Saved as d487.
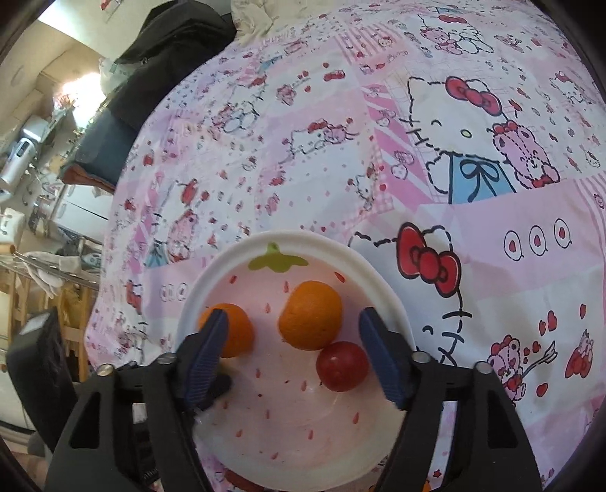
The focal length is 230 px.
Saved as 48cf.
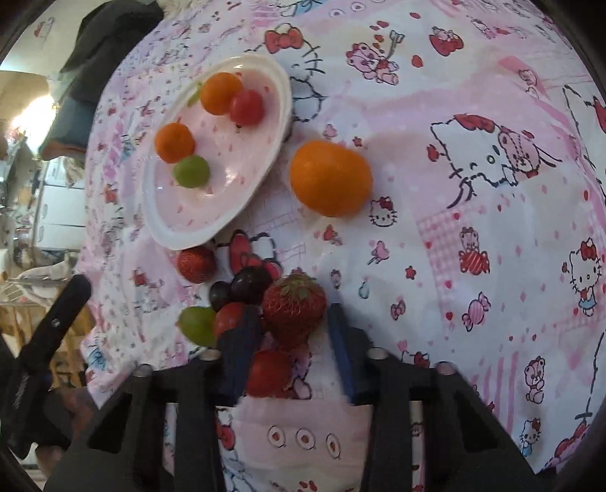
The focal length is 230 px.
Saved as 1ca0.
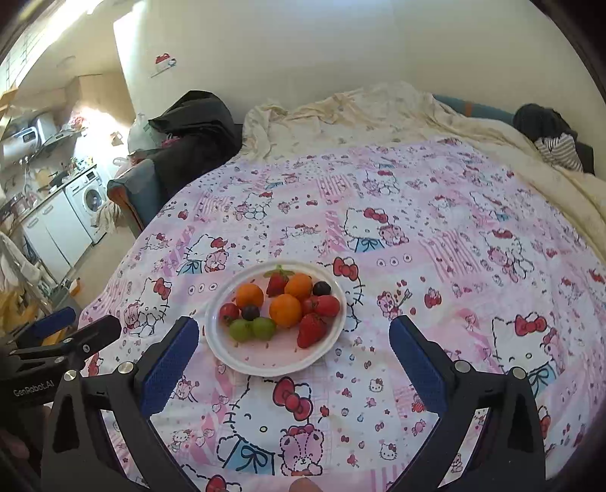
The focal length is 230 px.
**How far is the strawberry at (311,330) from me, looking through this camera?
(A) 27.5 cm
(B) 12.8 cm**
A

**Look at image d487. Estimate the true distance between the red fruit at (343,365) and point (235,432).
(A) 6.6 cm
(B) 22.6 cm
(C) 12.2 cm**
C

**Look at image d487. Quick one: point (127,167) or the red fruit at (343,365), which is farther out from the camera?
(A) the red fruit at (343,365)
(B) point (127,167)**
B

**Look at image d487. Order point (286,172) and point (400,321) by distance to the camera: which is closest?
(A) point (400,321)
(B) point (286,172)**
A

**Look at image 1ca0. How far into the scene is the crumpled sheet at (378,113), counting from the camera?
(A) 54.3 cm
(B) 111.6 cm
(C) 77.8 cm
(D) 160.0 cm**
B

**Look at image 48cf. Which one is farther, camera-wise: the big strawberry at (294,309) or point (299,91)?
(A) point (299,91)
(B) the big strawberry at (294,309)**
A

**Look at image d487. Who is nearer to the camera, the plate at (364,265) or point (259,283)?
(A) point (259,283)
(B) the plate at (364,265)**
B

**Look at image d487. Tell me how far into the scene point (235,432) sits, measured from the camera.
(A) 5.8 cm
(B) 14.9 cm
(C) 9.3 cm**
B

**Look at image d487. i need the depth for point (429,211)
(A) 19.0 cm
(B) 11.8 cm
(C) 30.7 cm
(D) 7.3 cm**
B

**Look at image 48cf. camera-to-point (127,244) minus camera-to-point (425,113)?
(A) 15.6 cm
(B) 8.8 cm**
A

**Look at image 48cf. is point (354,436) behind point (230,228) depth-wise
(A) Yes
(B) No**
B

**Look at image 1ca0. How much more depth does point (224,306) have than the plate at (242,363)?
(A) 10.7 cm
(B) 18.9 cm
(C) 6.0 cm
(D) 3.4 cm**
C

